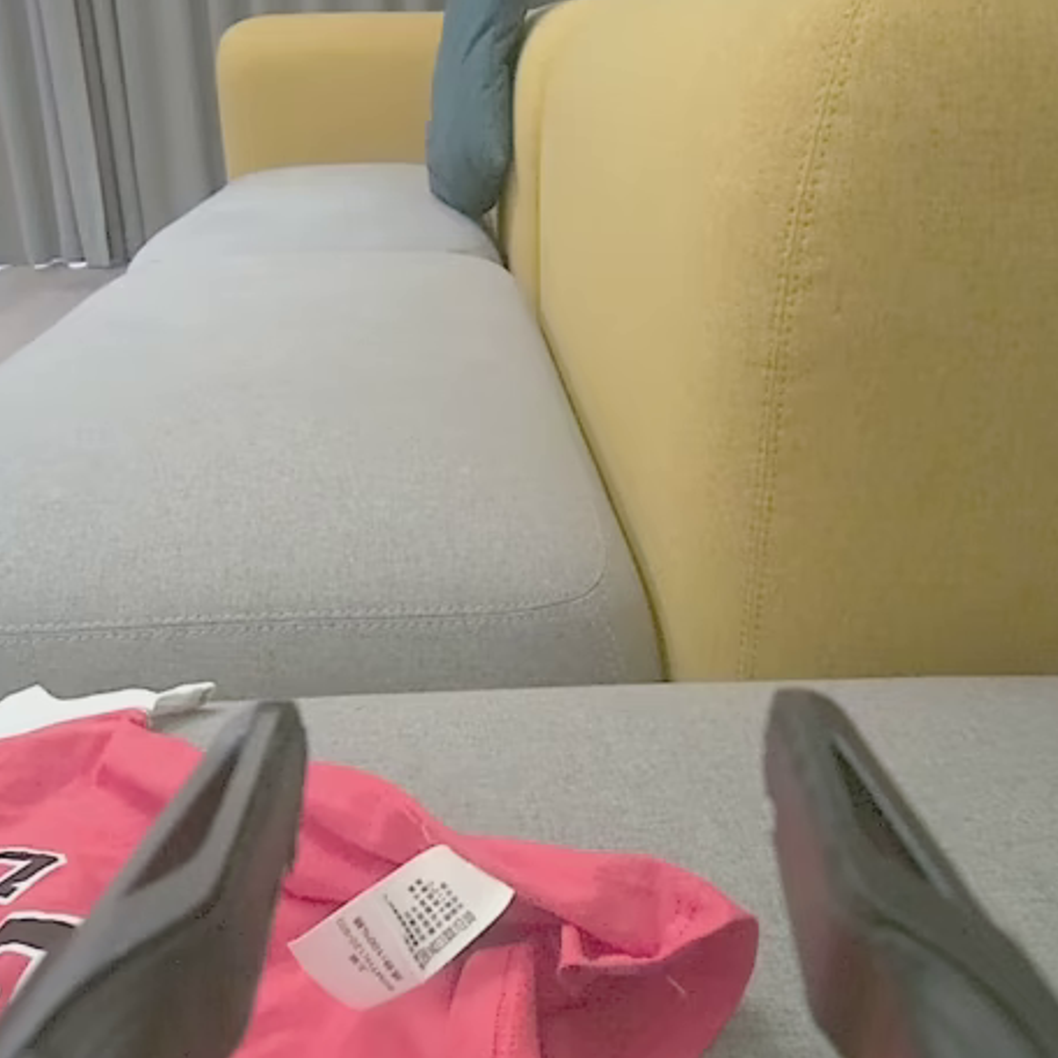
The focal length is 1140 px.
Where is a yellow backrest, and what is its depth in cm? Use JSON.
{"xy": [936, 214], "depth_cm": 50.5}
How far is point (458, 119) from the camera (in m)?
1.769
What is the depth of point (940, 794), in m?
0.410
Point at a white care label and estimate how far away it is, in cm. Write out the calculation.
Location: (430, 910)
Edge pixels: (323, 985), (482, 872)
Apparent size = √((482 − 323)² + (985 − 872)²) = 195 px
Actual size ≈ 4.7 cm
Distance = focal length × actual size / apparent size = 1140 × 4.7 / 195 = 27.5 cm
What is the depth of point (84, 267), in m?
3.551
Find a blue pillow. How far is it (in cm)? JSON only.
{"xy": [472, 126], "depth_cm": 173.0}
